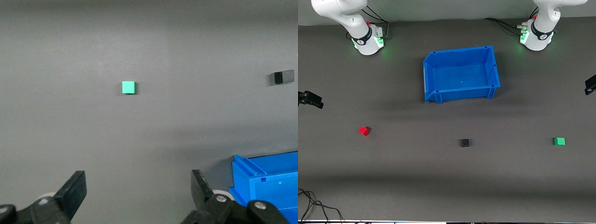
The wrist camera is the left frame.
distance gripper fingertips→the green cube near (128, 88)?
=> 16.1 in
